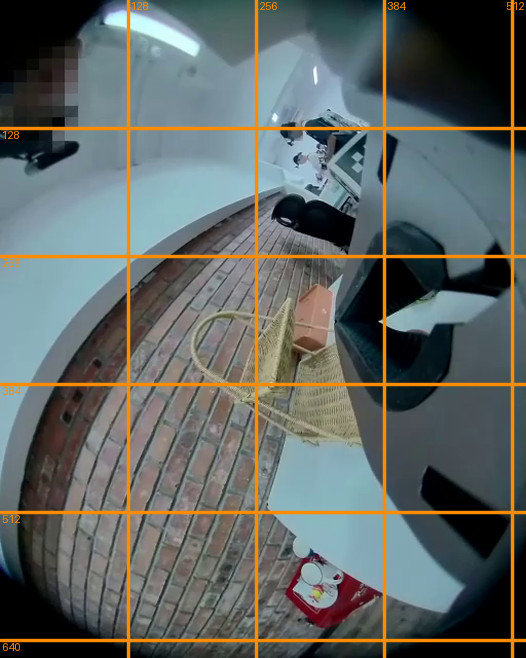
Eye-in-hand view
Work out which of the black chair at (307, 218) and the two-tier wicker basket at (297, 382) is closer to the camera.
two-tier wicker basket

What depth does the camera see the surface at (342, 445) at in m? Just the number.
0.243

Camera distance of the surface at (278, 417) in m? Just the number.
0.455

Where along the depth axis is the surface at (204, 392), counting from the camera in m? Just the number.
0.423

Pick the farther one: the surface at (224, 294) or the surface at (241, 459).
surface at (224, 294)

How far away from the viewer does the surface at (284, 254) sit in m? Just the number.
0.969

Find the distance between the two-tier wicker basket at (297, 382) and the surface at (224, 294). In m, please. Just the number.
0.440

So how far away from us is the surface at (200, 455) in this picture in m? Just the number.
0.331

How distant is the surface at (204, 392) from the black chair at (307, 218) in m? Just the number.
0.996

